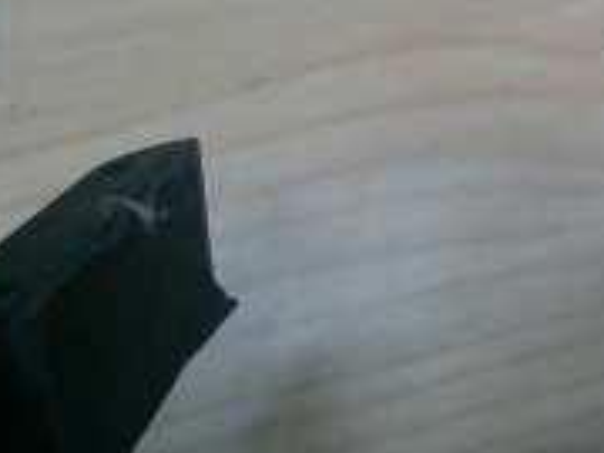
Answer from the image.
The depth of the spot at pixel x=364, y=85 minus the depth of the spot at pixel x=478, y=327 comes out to 2.4 cm.
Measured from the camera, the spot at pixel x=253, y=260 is 13.5 cm away.
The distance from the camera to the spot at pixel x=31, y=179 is 15.1 cm.
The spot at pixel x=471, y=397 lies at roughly 11.8 cm from the camera.
